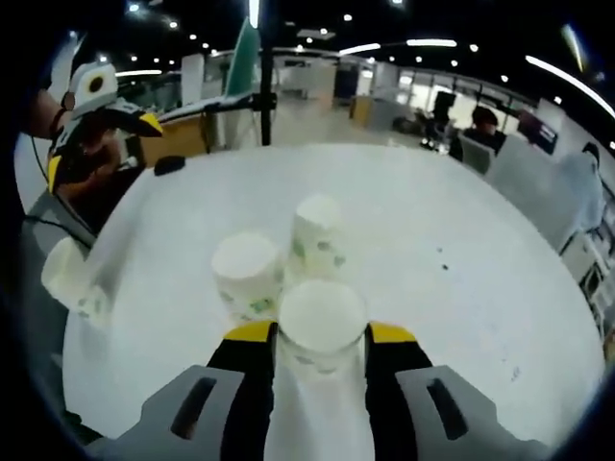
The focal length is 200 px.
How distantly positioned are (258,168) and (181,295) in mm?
327

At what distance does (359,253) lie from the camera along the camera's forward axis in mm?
259

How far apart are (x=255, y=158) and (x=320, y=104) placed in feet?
18.178

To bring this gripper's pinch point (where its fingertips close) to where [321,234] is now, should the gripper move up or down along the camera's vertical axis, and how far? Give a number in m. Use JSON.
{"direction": "up", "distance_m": 0.055}

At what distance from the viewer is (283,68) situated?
165.18 inches

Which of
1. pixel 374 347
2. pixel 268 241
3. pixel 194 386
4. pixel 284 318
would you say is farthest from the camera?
pixel 268 241

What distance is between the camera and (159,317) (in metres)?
0.157

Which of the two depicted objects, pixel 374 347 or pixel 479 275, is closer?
pixel 374 347

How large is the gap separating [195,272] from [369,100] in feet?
17.106

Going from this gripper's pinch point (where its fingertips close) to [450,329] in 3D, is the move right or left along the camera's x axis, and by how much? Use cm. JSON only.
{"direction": "right", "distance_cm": 13.9}

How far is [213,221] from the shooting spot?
11.13 inches

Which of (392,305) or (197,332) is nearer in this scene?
(197,332)

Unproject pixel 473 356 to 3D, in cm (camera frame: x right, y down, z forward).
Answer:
(17.4, 13.8, 14.7)

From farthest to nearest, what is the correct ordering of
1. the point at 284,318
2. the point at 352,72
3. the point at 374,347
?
the point at 352,72, the point at 284,318, the point at 374,347

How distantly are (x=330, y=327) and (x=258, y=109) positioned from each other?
0.689 m

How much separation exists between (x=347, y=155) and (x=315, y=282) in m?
0.492

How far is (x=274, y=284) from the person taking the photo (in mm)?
145

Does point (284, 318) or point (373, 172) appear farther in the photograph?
point (373, 172)

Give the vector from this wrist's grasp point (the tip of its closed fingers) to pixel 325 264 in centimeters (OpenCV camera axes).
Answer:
(-0.4, -2.6, 6.7)

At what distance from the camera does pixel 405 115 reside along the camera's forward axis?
13.412 feet

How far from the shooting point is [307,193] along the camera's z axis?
14.13 inches

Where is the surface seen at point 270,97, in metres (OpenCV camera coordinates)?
(-0.156, -0.450, 0.549)

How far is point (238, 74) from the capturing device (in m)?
0.394

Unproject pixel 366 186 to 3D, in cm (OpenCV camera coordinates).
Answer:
(9.9, -9.7, 40.1)

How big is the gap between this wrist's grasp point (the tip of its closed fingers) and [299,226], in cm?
8.2

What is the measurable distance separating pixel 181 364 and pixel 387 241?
11.62 inches

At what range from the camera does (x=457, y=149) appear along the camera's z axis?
2.967 meters
